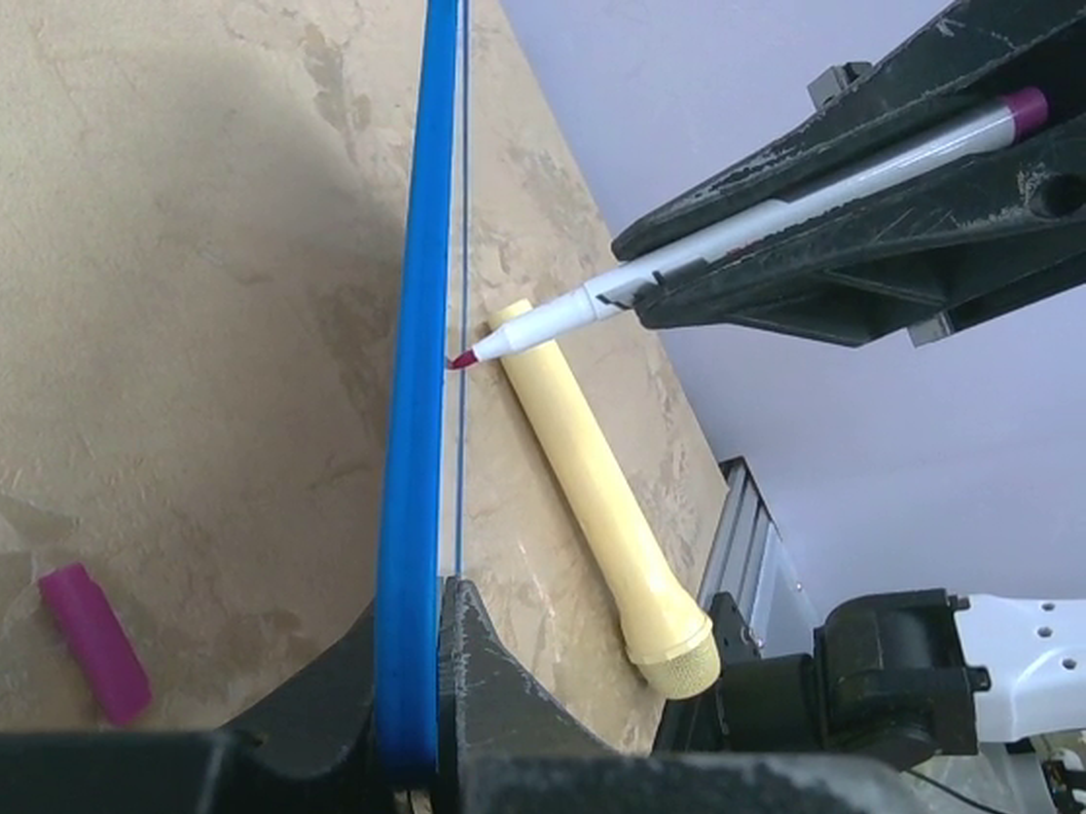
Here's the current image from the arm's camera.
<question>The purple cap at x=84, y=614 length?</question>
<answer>approx. 42 mm</answer>
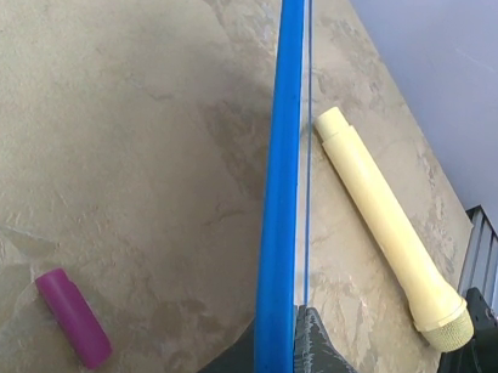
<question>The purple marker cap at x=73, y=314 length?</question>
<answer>approx. 41 mm</answer>
